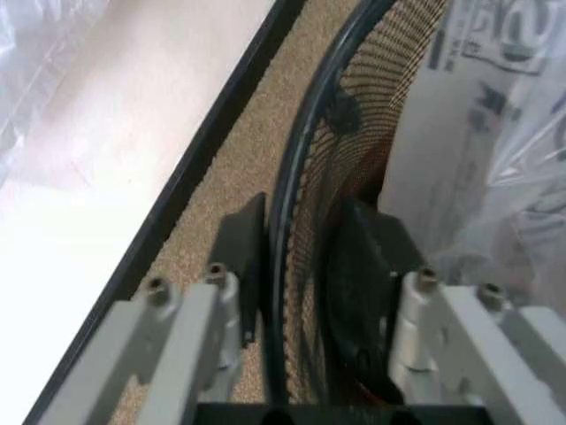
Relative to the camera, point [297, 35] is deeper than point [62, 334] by 87 millimeters.
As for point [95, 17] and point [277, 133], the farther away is point [277, 133].
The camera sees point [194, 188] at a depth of 380 millimeters.
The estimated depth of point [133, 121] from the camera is 252 millimeters.
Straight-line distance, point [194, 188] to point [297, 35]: 209 millimeters.
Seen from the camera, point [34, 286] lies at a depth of 248 millimeters.
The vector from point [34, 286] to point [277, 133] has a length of 281 millimeters.
